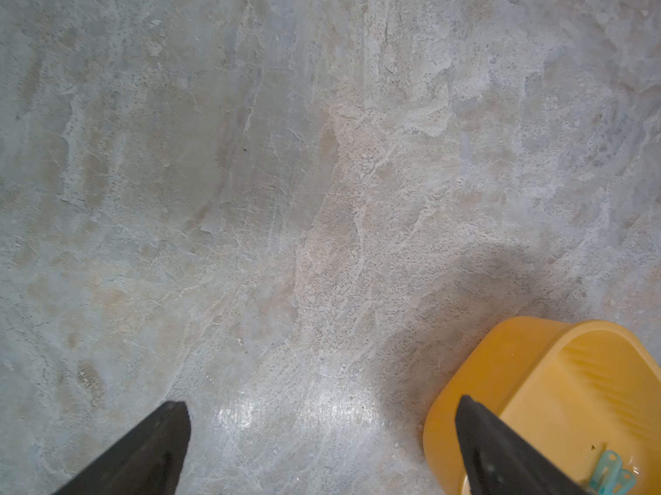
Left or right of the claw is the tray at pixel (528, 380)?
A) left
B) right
B) right

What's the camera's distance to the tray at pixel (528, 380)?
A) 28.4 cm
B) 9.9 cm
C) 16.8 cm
C) 16.8 cm

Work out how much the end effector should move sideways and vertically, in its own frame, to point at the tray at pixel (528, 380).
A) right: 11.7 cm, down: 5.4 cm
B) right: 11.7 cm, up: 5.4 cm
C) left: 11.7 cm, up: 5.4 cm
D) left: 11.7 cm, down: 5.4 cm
A) right: 11.7 cm, down: 5.4 cm

